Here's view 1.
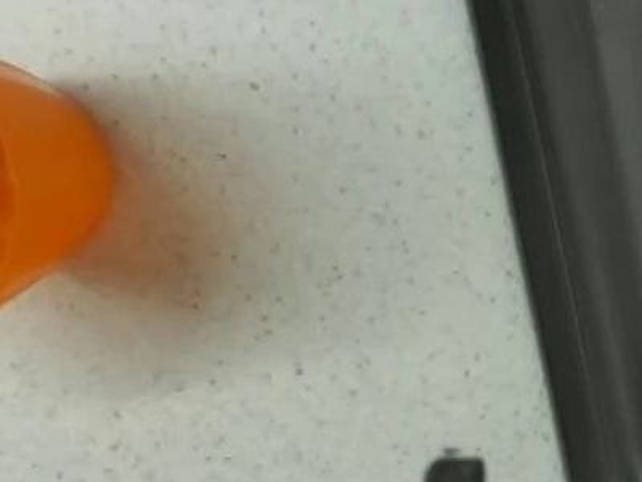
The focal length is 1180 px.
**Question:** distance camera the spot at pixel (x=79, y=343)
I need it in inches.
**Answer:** About 15.1 in from the camera.

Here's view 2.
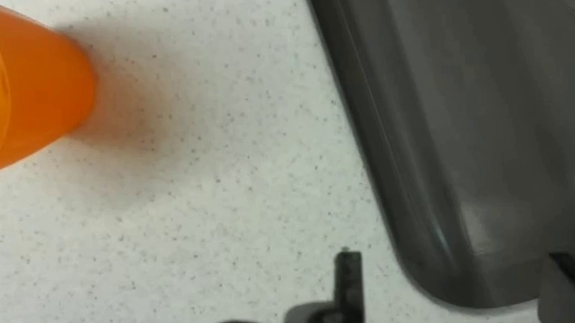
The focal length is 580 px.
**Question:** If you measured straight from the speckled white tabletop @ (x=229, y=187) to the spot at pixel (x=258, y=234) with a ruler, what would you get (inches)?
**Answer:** Approximately 1.1 in.

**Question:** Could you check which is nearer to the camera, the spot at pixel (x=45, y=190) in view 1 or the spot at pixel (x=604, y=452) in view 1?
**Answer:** The spot at pixel (x=45, y=190) in view 1 is closer.

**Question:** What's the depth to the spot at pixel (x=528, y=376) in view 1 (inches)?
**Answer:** It's roughly 13.7 in from the lens.

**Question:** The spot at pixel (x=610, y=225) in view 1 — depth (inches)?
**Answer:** It's 18.6 in away.

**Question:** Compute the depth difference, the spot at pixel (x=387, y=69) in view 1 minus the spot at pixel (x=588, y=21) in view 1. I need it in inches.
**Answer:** That's about -4.6 in.

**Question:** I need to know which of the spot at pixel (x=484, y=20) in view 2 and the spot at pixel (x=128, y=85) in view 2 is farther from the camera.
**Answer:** It would be the spot at pixel (x=484, y=20) in view 2.

